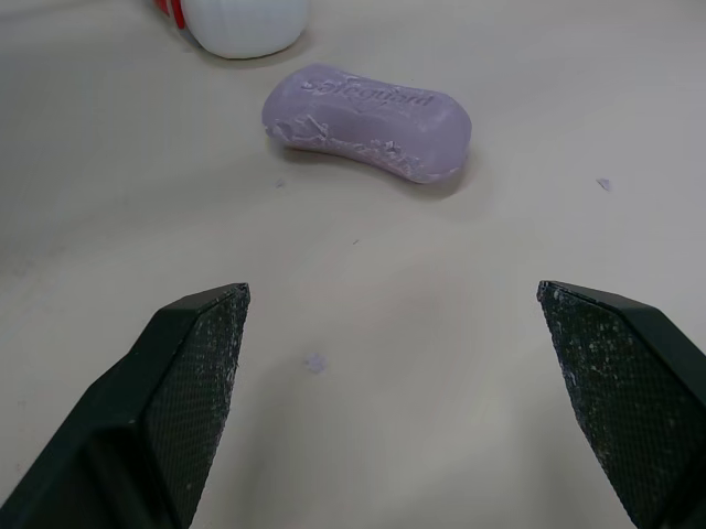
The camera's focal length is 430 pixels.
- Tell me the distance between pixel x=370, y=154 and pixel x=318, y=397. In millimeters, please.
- About 98 millimeters.
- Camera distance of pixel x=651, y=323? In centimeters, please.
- About 7.0 centimeters.
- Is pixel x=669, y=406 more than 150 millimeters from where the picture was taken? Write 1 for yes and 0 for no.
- 0
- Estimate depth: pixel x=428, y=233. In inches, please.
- About 6.4 inches.
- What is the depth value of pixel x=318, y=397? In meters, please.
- About 0.116 meters.
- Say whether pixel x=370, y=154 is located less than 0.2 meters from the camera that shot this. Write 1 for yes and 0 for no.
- 1
